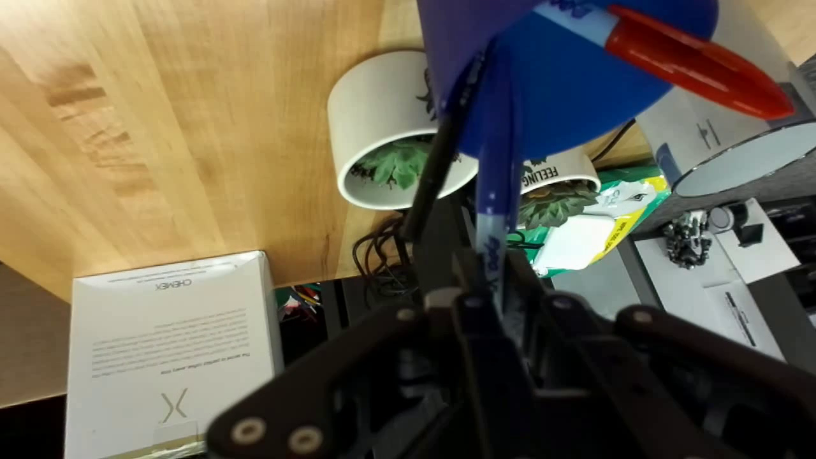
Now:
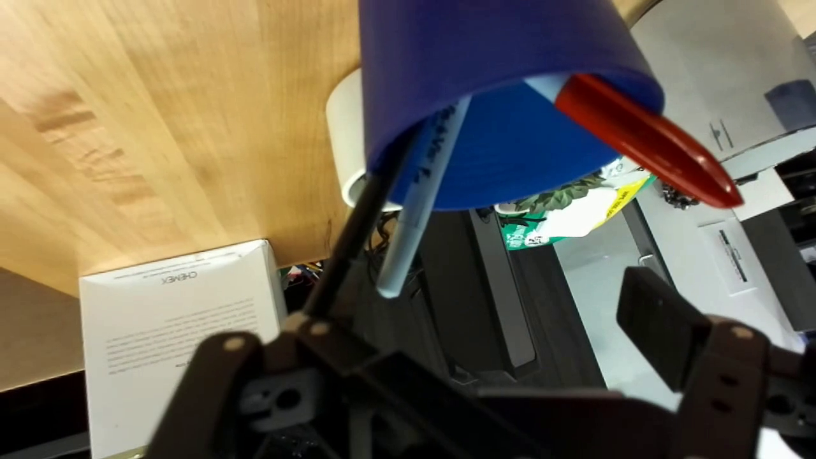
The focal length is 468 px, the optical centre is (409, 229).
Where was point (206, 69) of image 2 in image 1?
[214, 52]
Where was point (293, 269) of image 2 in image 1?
[290, 300]
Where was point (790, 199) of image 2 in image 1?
[796, 263]
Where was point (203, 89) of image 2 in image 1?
[210, 73]
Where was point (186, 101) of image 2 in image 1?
[193, 84]
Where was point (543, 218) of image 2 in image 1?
[540, 243]
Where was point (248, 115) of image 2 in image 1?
[252, 105]
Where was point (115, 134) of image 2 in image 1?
[123, 116]
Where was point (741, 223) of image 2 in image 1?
[747, 286]
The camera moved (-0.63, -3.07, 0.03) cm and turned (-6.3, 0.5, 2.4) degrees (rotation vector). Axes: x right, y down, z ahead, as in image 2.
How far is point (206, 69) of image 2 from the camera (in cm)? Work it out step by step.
Match in image 1: (214, 52)
Lens distortion: small
Without the rotation = (214, 52) rotated by (6.3, -0.5, -2.4) degrees = (191, -1)
Shift in y = -1 - 69 = -70 px
Pixels from centre = -1 - 229 = -230 px
Depth = (focal length × move down - pixels from centre × move ahead) / shift = (468 × (-3.07) - (-230) × 0.03) / (-70) = (-1436.76 - (-6.9)) / (-70) = -1429.86 / (-70) = 20.4 cm
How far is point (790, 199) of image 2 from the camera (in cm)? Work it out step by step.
Match in image 1: (796, 263)
Lens distortion: small
Without the rotation = (796, 263) rotated by (6.3, -0.5, -2.4) degrees = (789, 195)
Shift in y = 195 - 199 = -4 px, too small to triangulate
Depth by eye ≈ 393.2 cm
